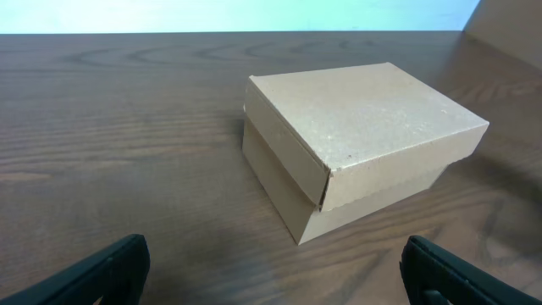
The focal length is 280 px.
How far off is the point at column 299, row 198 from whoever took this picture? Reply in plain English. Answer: The z-distance from the camera to the point at column 299, row 198 is 234 mm.
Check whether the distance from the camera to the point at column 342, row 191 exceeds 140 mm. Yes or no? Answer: Yes
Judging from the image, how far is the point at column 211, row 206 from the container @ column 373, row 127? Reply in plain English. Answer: The 3D distance between the point at column 211, row 206 and the container @ column 373, row 127 comes to 167 mm.
